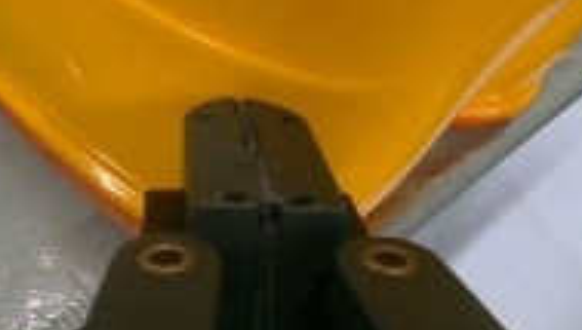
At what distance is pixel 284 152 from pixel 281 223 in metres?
0.023

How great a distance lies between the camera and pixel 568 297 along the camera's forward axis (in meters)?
0.413

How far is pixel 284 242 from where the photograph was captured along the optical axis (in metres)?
0.088

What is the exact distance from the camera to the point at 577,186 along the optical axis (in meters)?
0.454

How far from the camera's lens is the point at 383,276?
0.078m

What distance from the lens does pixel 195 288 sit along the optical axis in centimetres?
7.2

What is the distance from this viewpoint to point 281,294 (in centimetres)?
8.9

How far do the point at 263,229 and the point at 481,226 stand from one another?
0.341 meters

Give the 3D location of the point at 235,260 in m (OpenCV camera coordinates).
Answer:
(-0.008, 0.013, 0.088)

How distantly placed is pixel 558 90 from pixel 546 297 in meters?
0.253

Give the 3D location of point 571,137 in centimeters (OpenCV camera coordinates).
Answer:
(18.2, -1.8, 47.0)

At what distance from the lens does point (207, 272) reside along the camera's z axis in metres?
0.075

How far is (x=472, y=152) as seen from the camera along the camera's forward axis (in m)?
0.172

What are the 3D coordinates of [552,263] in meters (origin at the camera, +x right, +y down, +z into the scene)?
(0.152, 0.058, 0.419)

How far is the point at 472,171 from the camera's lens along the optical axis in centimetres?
17.1
